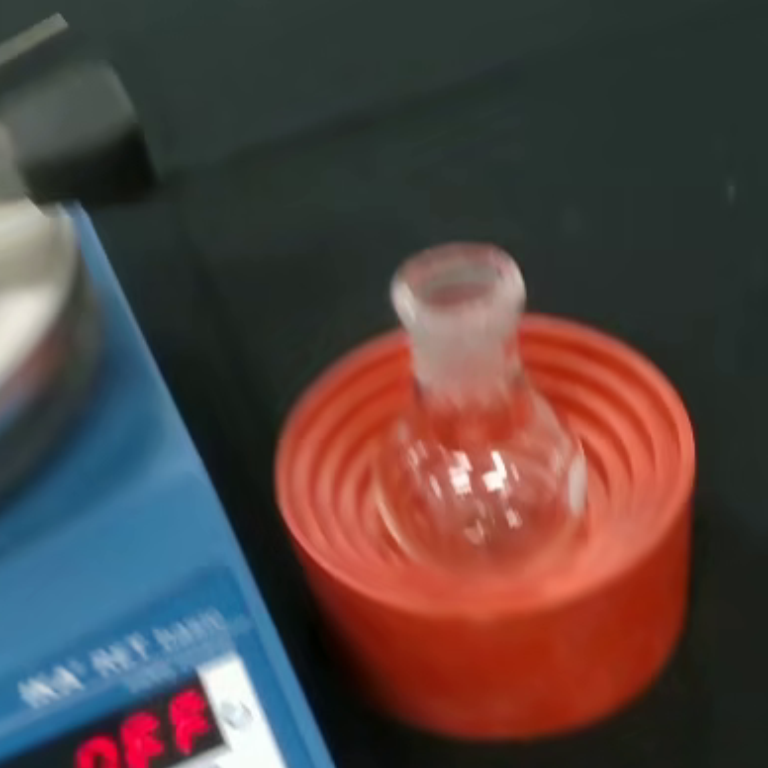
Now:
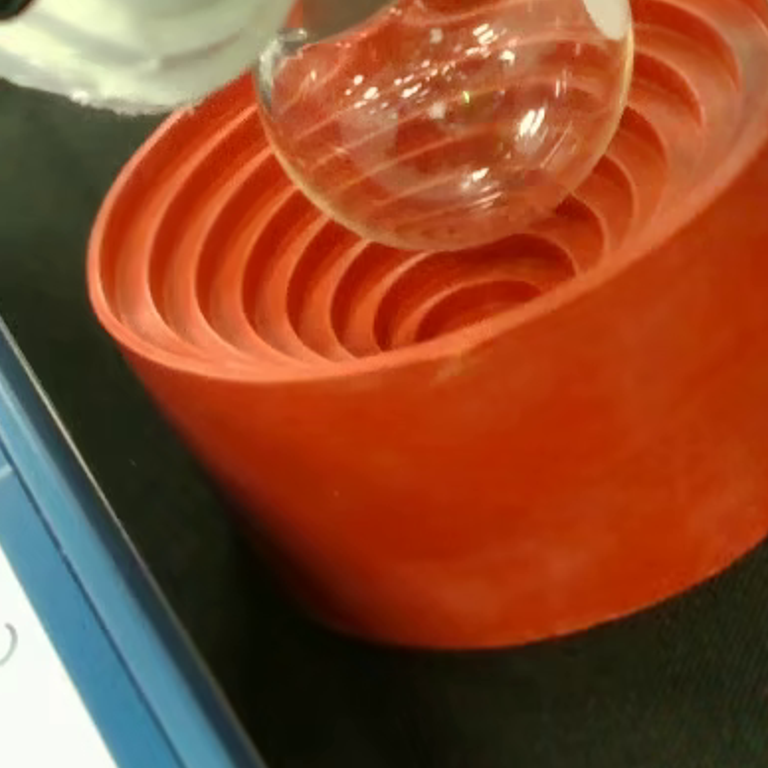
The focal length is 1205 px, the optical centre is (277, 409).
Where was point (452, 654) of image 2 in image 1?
[433, 736]
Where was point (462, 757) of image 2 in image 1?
out of view
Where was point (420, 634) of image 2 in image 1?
[419, 722]
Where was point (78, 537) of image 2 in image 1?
[282, 669]
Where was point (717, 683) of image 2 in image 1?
out of view
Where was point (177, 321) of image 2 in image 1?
[321, 522]
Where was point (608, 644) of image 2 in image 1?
[518, 751]
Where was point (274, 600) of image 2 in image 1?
[334, 676]
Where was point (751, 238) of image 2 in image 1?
[634, 583]
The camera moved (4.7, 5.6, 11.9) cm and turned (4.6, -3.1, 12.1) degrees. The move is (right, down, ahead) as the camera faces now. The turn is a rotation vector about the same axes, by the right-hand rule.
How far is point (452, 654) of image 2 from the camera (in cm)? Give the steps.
Match in image 1: (433, 736)
Lens distortion: small
Corrected for the turn = (433, 736) rotated by (-4.6, 3.1, -12.1) degrees = (582, 797)
Disparity in y = 797 - 654 = 143 px
Pixels from centre = 797 - 409 = 388 px
Depth = (focal length × move down - pixels from centre × move ahead) / disparity = (1205 × 5.6 - 388 × 11.9) / 143 = (6748 - 4617.2) / 143 = 2130.8 / 143 = 14.9 cm
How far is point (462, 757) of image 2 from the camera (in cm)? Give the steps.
Match in image 1: out of view, so can't triangulate
Estimated depth ≈ 14.4 cm
